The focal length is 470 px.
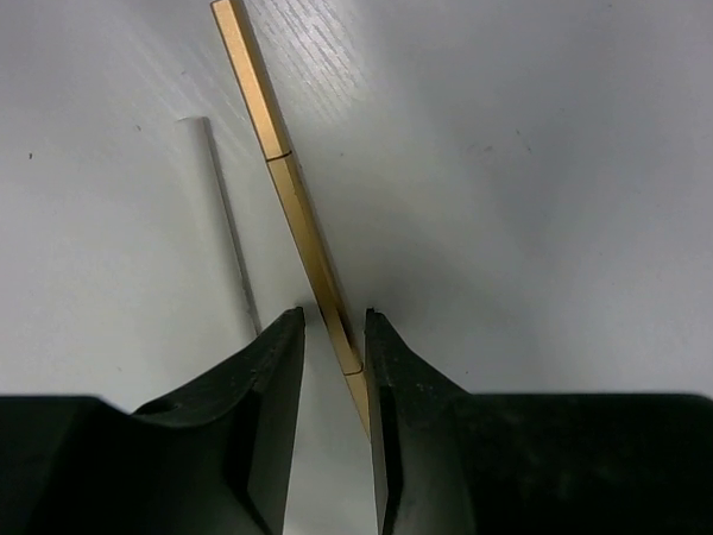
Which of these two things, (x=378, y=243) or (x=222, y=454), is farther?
(x=378, y=243)

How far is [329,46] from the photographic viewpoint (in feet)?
0.384

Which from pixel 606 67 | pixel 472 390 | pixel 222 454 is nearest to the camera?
pixel 222 454

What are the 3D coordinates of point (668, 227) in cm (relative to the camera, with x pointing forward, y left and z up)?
(13.0, -8.8, 1.1)

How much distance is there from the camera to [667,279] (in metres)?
0.137

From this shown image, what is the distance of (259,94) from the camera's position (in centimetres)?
12.2

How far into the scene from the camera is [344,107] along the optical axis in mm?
123

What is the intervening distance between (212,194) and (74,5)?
0.191 ft

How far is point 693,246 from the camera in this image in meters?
0.132

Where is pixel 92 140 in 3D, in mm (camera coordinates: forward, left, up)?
(133, 76, 37)

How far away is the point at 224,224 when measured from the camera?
140mm

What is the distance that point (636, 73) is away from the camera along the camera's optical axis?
0.114 m

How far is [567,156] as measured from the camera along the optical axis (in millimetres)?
124

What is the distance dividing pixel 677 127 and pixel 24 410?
0.474ft

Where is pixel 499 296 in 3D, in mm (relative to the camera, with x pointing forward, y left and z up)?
(144, -44, -9)

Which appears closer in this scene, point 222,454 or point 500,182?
point 222,454

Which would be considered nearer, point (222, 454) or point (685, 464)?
point (685, 464)

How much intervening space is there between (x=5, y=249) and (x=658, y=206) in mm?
201

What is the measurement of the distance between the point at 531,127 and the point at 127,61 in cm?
10.9

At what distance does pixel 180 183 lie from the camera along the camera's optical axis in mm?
136

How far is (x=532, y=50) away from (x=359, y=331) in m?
0.095

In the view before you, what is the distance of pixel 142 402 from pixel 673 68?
198 mm

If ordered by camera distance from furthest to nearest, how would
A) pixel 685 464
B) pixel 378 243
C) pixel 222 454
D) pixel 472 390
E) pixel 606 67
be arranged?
pixel 472 390 → pixel 378 243 → pixel 606 67 → pixel 222 454 → pixel 685 464
